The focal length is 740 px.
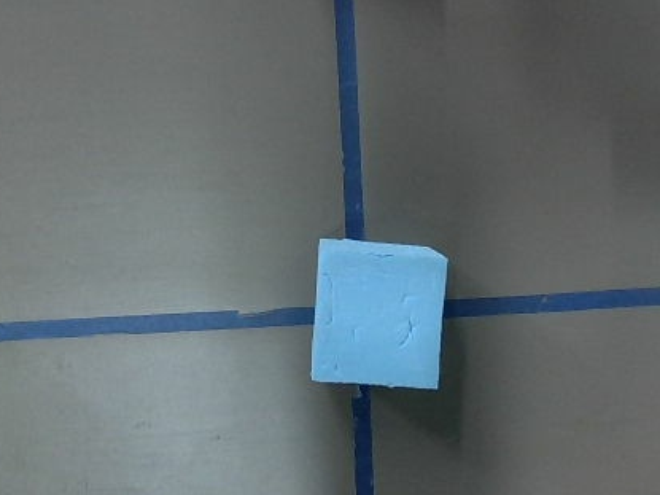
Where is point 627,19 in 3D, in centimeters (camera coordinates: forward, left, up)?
(38.2, -15.4, 11.8)

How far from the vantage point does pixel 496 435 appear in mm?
405

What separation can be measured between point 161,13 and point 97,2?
0.105ft

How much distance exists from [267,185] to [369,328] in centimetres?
9.9

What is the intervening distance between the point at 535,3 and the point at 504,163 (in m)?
0.082

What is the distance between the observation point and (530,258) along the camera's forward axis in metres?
0.394

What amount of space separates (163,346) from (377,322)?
0.413 feet

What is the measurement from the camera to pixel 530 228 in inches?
15.45

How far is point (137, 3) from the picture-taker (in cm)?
37.5

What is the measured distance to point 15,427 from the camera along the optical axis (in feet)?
1.301

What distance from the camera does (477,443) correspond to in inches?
15.94

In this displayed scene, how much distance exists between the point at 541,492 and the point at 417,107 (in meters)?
0.223

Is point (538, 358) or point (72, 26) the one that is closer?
point (72, 26)

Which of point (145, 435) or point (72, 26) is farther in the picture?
point (145, 435)

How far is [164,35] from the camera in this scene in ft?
1.236

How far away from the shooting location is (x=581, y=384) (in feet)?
1.321

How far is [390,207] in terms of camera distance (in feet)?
1.277

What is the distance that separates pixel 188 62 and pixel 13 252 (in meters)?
0.134

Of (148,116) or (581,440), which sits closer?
(148,116)

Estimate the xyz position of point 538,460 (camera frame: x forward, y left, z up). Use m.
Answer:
(0.407, -0.116, -0.118)

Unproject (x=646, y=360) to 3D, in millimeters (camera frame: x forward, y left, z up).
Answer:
(402, -173, -62)
